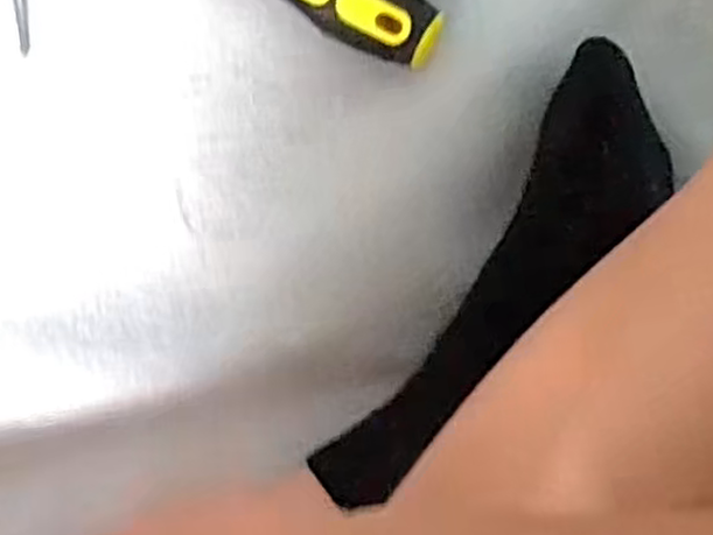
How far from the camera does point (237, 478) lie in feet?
1.128

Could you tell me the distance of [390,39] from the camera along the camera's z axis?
1.038ft

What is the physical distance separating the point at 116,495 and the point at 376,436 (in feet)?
0.352

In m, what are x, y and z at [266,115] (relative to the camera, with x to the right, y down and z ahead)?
(-0.038, -0.064, 0.351)

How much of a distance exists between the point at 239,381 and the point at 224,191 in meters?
0.079

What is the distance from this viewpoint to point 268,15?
0.344m

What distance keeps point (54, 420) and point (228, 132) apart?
5.44 inches

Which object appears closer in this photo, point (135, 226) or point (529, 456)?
point (529, 456)

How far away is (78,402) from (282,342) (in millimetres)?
87

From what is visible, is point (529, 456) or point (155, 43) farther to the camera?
point (155, 43)

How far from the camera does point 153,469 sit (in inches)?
13.59

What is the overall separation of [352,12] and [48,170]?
14.9cm

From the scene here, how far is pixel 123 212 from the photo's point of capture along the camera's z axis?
0.357 m

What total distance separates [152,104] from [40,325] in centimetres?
10.4

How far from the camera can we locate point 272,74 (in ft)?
1.144

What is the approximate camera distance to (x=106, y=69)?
14.00 inches

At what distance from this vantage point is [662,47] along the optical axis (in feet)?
1.091

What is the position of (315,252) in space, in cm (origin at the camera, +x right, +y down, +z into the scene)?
(-1.7, -0.6, 34.6)

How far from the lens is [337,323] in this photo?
0.345m

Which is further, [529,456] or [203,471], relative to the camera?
[203,471]

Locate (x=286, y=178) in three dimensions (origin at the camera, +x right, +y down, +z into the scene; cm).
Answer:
(-2.9, -3.7, 35.0)
